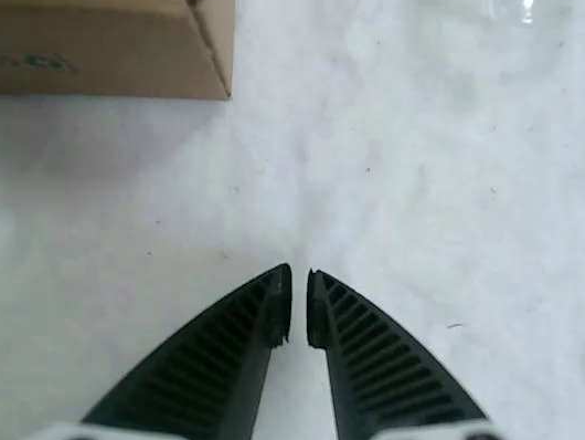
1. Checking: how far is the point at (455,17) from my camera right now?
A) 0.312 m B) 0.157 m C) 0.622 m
B)
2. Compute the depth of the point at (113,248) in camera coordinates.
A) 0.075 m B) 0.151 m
B)
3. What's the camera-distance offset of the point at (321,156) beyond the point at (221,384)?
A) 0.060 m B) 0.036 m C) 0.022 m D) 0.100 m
A)
